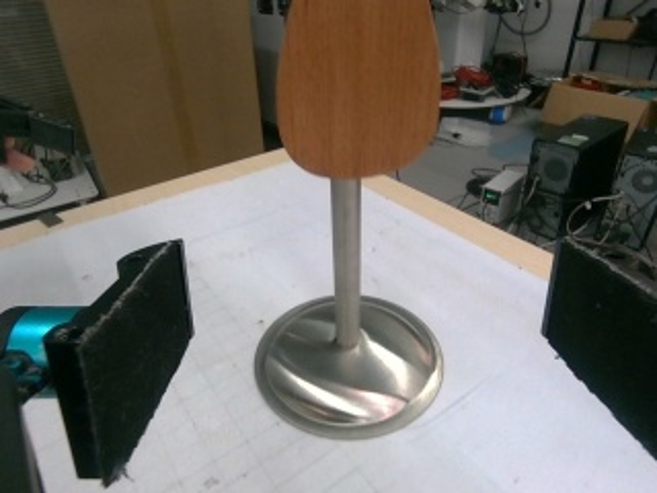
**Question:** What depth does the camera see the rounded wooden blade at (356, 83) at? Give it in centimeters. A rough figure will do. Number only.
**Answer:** 19

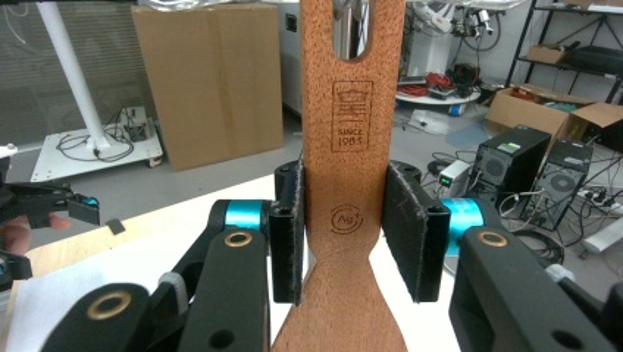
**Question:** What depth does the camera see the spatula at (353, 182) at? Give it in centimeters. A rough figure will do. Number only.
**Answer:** 9

